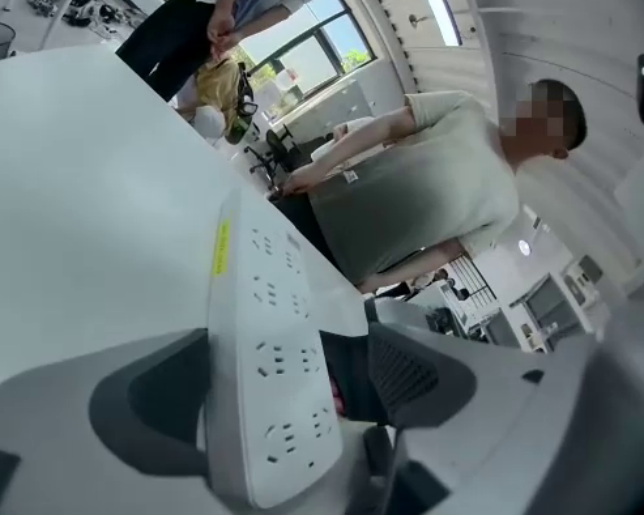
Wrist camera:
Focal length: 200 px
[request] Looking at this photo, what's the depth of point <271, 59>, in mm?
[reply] 2041 mm.
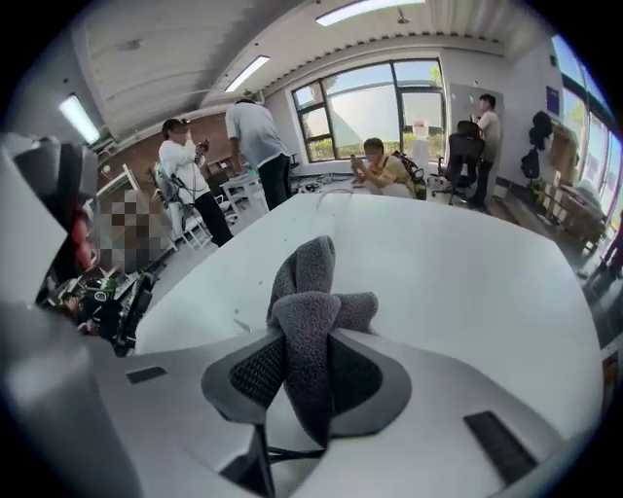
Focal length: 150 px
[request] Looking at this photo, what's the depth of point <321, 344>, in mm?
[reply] 76 mm.
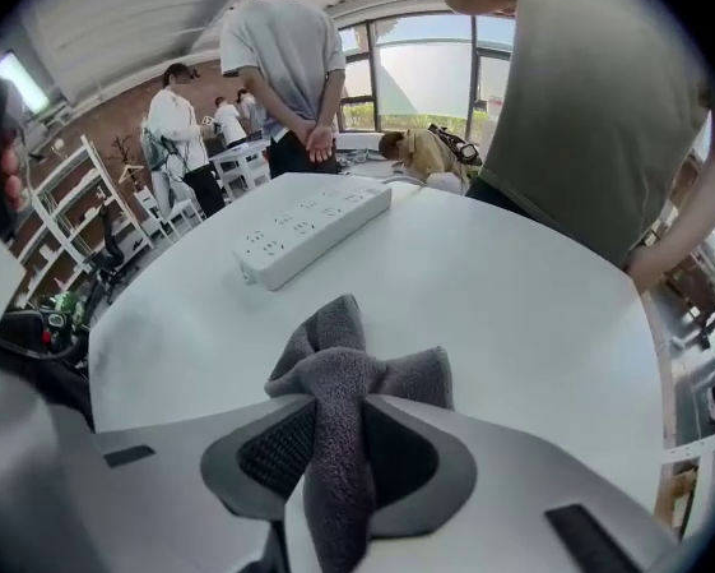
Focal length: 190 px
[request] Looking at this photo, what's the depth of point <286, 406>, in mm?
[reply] 73 mm.
